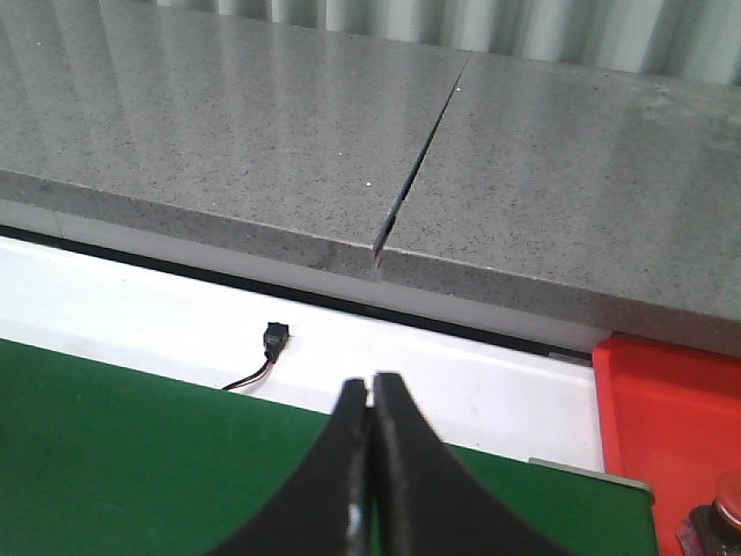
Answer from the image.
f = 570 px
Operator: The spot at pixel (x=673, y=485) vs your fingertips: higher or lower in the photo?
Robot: lower
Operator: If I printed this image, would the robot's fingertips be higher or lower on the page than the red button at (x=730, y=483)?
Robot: higher
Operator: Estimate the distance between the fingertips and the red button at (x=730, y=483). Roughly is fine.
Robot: 35 cm
